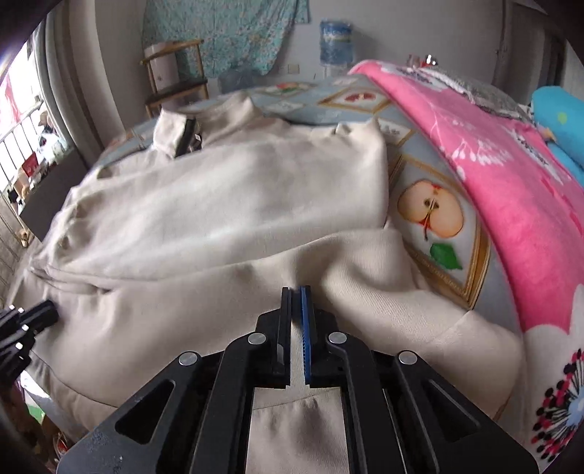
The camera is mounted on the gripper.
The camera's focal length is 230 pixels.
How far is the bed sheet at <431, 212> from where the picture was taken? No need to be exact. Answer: ~17 cm.
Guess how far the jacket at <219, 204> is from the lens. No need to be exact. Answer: ~18 cm.
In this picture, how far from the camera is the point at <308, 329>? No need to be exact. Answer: ~8 cm.
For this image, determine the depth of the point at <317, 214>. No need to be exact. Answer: ~16 cm.
